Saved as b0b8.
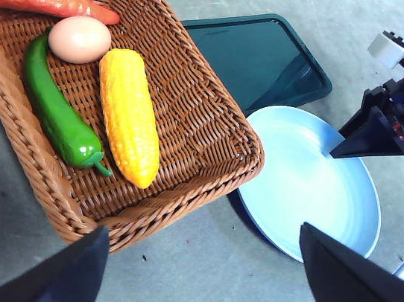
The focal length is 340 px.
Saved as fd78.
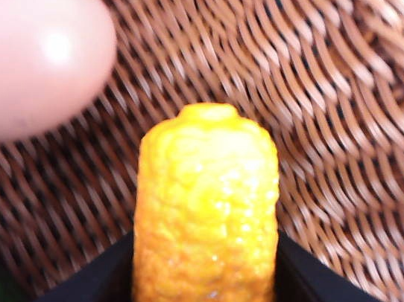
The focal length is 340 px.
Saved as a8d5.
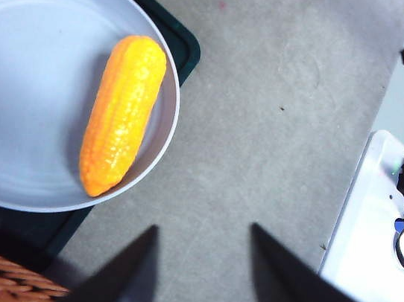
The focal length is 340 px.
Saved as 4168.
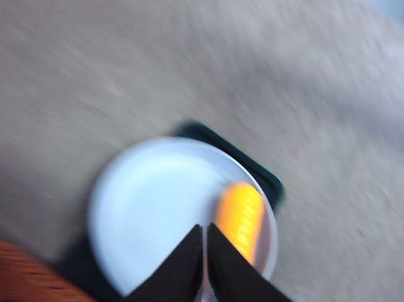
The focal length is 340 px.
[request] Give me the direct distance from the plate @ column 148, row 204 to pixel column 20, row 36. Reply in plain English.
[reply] The distance is about 30.0 cm.
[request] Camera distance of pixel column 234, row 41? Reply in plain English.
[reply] I'd estimate 57.9 cm.
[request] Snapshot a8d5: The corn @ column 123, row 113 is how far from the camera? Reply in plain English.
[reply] It's about 25.9 cm away.
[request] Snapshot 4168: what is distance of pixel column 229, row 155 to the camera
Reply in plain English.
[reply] It's roughly 45.9 cm from the lens.
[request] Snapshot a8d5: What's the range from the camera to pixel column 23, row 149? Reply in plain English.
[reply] It's about 26.8 cm away.
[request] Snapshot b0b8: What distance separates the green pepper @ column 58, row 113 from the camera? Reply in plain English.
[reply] The camera is 28.0 cm from the green pepper @ column 58, row 113.
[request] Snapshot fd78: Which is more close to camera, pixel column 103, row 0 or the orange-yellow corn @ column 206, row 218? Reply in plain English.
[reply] The orange-yellow corn @ column 206, row 218 is closer.
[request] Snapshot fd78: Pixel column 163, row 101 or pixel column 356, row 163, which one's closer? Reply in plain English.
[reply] That's pixel column 356, row 163.
